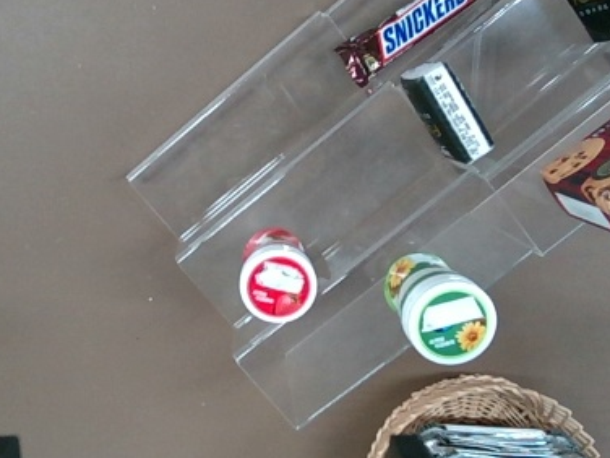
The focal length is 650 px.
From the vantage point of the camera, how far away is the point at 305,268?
399 millimetres

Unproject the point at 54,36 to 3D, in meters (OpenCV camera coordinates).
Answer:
(-0.221, -0.170, 0.551)

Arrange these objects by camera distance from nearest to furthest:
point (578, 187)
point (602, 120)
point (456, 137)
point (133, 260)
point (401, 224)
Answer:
1. point (578, 187)
2. point (456, 137)
3. point (602, 120)
4. point (401, 224)
5. point (133, 260)

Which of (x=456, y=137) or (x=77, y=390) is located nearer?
(x=456, y=137)

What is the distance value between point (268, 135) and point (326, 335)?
0.187m

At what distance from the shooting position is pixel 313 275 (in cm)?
40.5

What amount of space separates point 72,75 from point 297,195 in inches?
9.08

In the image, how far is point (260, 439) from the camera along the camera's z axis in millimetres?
651

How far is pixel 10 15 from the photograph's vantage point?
543 millimetres

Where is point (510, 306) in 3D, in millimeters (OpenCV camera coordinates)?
(197, 74, 644)

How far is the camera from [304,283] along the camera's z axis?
1.312ft

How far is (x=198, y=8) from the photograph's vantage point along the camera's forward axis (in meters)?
0.558

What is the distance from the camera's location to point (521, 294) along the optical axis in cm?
64.4

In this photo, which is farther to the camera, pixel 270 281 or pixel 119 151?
pixel 119 151

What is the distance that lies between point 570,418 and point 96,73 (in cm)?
53.4

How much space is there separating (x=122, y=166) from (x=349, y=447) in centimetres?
36.0

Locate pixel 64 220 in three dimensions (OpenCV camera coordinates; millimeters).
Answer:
(-226, -8, 587)

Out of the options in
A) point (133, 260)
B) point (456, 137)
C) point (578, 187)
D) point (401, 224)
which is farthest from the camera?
point (133, 260)

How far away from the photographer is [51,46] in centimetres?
55.2

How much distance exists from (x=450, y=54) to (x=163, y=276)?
33.0cm

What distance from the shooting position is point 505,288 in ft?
2.101

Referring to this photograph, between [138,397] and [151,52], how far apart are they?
1.090ft
